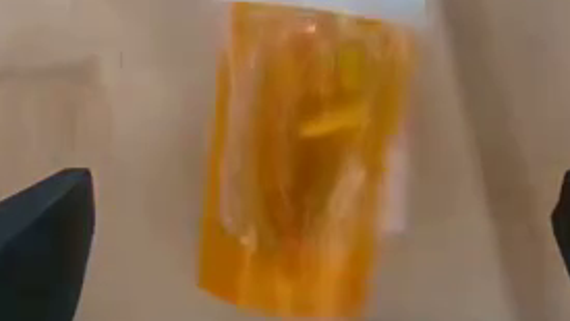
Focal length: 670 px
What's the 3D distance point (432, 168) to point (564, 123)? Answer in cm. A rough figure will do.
~4 cm.
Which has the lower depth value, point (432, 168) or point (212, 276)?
Point (212, 276).
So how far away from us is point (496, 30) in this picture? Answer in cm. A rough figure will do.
~17 cm.
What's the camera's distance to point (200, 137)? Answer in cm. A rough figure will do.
~17 cm.
